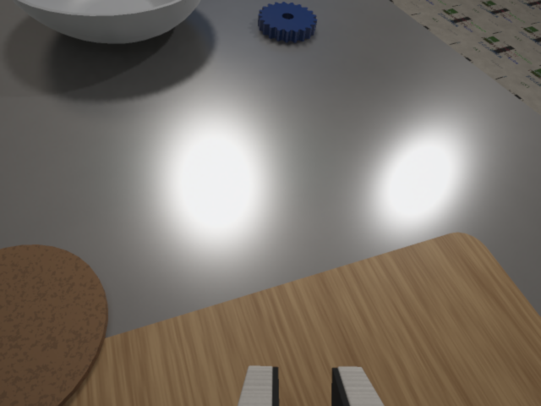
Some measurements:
[INFO] sideways alignment to the coaster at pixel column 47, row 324: 12 cm left
[INFO] sideways alignment to the spot at pixel column 497, row 181: 15 cm right
[INFO] sideways alignment to the spot at pixel column 40, row 117: 17 cm left
